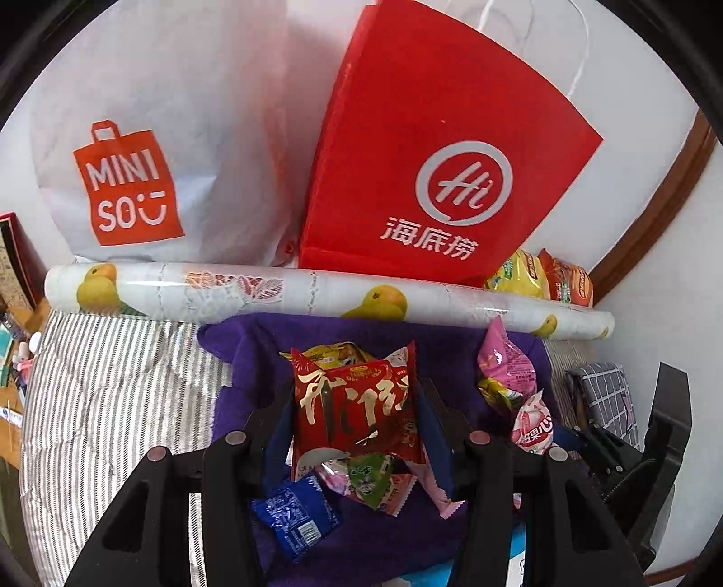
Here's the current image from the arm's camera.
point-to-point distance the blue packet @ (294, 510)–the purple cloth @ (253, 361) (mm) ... 108
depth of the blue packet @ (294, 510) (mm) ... 138
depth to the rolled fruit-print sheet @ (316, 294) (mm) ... 211
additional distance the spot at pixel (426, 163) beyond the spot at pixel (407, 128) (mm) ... 25
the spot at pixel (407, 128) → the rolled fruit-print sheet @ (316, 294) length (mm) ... 139
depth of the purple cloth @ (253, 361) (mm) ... 189
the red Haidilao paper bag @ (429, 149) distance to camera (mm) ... 166
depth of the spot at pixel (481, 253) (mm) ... 260
